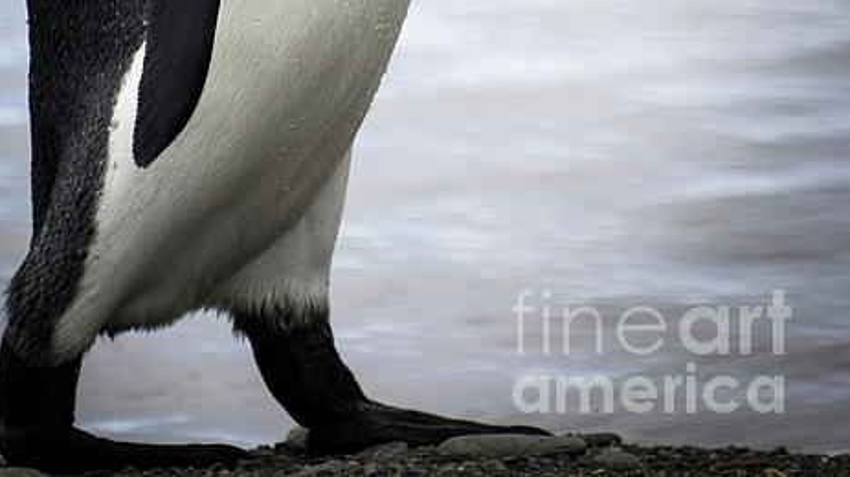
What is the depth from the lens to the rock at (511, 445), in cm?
1583.5
